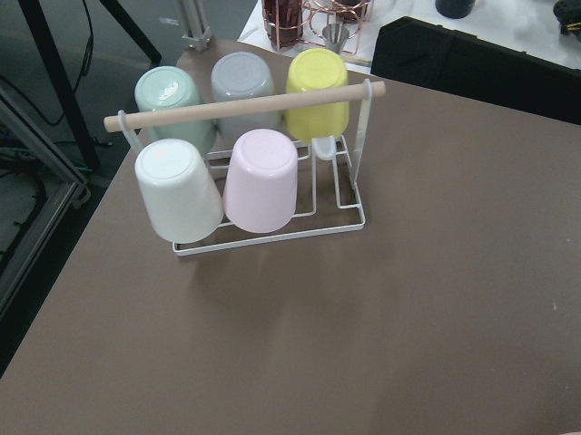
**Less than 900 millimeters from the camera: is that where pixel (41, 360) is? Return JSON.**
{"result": true}

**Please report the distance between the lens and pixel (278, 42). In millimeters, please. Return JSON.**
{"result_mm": 731}

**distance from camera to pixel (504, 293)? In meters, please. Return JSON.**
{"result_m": 0.473}

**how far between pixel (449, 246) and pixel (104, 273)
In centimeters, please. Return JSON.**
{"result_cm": 40.5}

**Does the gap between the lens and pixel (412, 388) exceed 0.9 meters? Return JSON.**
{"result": false}

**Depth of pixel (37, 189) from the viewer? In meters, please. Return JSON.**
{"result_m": 1.375}

